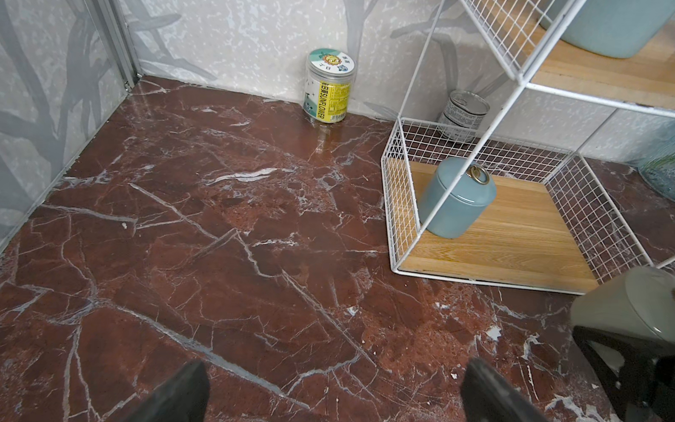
What's the range from the camera to the spot at x=127, y=344 (centimetres)? Just the number.
26.5

Would the spot at x=161, y=121 be farther from the viewpoint than the beige canister @ x=621, y=307?
Yep.

Could you estimate how far the spot at x=91, y=336 is from the camera (centimetres)? Just the number.
26.3

